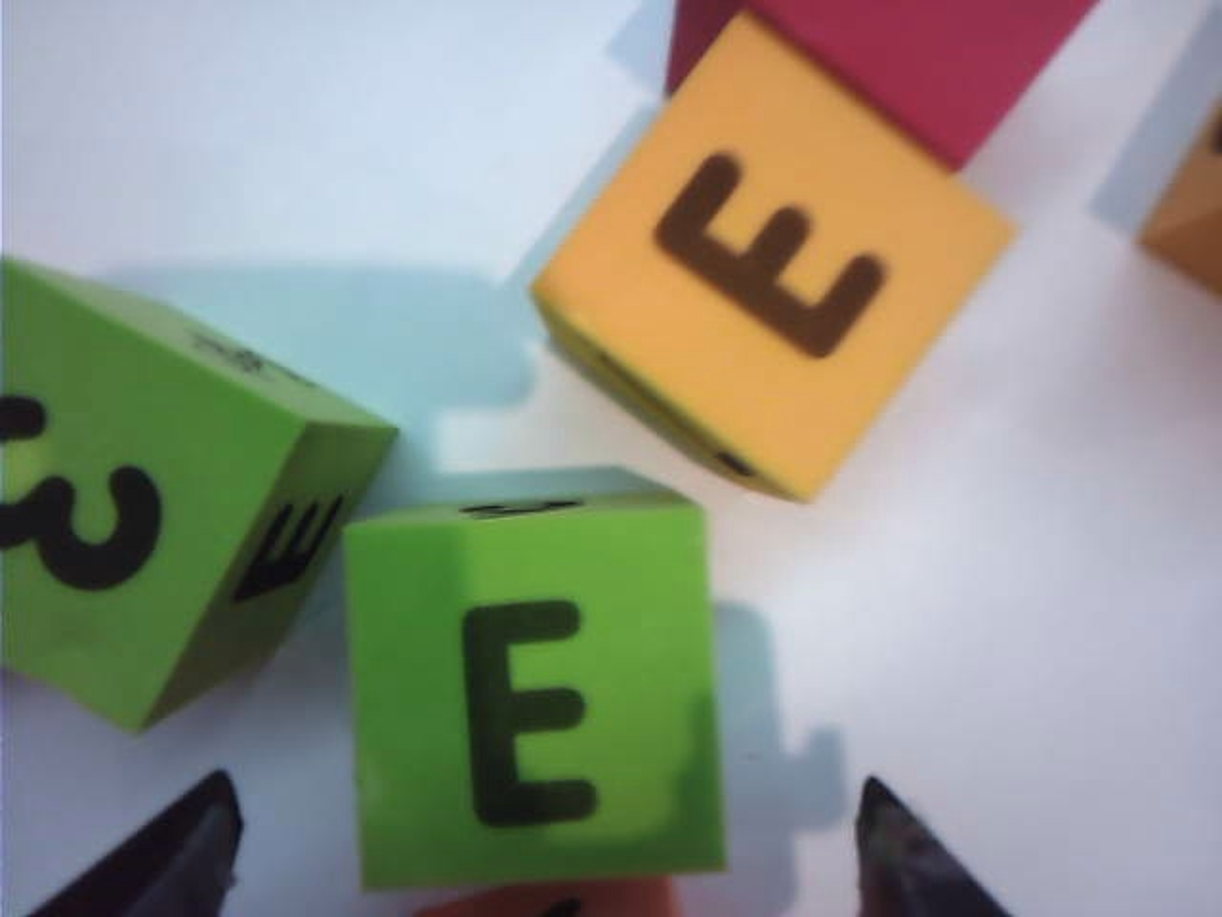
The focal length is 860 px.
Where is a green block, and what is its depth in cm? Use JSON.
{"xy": [531, 639], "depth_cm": 12.2}
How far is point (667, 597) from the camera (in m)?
0.122
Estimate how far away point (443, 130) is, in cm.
17.2
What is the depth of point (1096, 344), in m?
0.175
